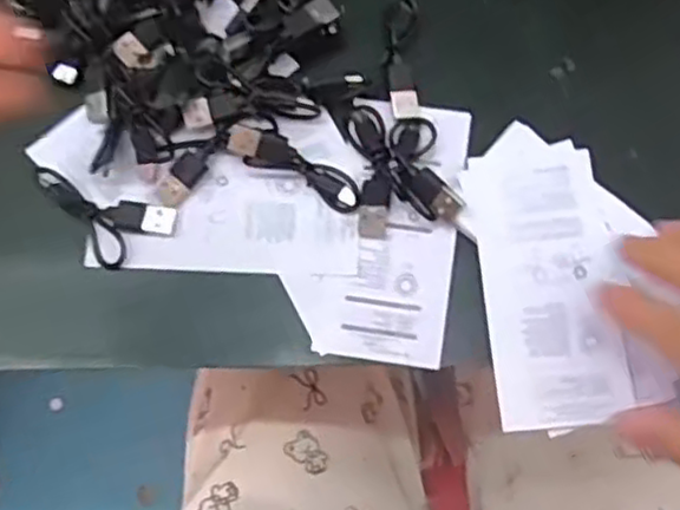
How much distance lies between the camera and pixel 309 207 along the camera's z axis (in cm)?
36.1

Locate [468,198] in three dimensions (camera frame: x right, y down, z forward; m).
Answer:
(0.057, -0.025, 0.350)

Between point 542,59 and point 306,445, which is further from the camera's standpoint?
point 306,445

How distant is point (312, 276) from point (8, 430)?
0.863m

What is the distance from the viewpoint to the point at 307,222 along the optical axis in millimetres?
359

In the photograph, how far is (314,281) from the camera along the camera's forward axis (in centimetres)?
35.2

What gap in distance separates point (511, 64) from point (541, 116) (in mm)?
33

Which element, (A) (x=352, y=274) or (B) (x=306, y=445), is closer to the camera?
(A) (x=352, y=274)

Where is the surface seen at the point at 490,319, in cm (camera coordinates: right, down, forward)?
(6.4, 2.7, 33.6)

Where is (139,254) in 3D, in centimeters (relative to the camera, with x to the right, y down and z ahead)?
(-8.8, 0.0, 35.9)

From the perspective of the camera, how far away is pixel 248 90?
0.363 metres

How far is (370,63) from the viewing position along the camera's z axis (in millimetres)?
379

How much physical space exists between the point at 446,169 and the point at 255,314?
0.107 metres

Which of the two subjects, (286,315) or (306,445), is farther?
(306,445)

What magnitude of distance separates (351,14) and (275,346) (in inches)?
6.50

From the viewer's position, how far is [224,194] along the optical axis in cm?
36.4

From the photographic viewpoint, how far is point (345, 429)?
478mm

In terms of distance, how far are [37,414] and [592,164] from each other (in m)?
0.919

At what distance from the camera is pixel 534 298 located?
1.108ft

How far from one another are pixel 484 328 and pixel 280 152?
11.9cm

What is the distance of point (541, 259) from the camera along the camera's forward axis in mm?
342
